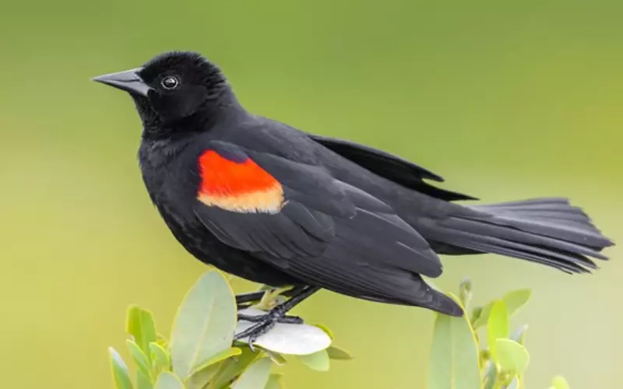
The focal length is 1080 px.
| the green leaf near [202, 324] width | 2 cm |
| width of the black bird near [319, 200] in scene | 9 cm |
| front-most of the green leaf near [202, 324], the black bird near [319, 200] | the green leaf |
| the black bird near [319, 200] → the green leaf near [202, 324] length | 9 cm |
